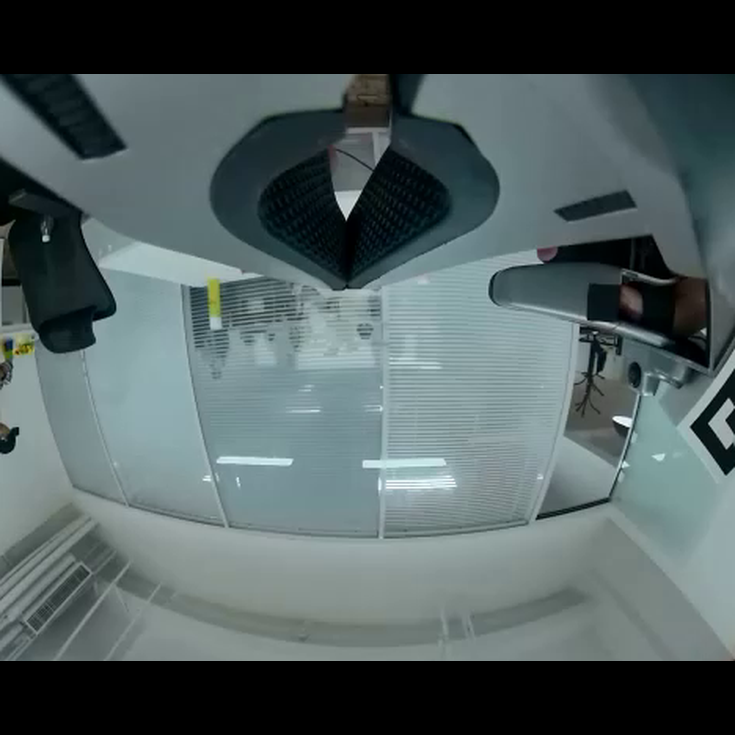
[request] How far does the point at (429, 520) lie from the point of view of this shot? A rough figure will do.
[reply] roughly 4 ft
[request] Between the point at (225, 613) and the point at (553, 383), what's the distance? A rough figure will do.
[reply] roughly 10 ft
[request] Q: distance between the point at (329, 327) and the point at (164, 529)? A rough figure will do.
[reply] roughly 7 ft
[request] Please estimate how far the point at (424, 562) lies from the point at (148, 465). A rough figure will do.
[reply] roughly 7 ft
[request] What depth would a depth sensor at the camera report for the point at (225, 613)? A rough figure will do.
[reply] roughly 4 ft
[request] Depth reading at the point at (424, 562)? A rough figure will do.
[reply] roughly 4 ft
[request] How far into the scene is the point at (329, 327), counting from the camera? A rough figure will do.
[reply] roughly 4 ft
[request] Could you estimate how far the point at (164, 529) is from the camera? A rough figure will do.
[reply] roughly 4 ft
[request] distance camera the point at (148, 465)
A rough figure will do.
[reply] roughly 4 ft
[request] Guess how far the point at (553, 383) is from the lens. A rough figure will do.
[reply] roughly 4 ft
